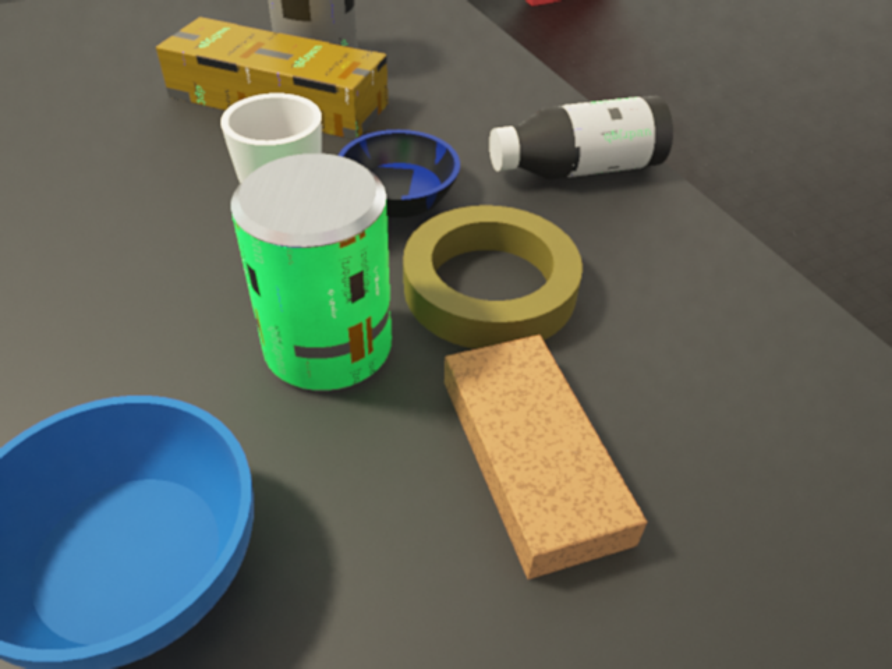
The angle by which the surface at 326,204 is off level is 0 deg.
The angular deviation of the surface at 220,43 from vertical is 90 deg.
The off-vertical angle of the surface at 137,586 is 90 deg.
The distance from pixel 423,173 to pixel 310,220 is 231 mm.
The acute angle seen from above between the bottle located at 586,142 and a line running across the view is 14 deg.
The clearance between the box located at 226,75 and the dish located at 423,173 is 32 mm.
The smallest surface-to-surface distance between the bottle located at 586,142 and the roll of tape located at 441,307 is 52 mm.
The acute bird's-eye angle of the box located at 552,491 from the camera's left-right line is 72 deg.
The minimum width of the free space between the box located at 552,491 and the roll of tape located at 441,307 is 13 mm.
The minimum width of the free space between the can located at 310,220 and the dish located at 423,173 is 81 mm.
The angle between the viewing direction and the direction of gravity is 44 deg.
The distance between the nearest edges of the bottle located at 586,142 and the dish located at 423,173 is 28 mm.
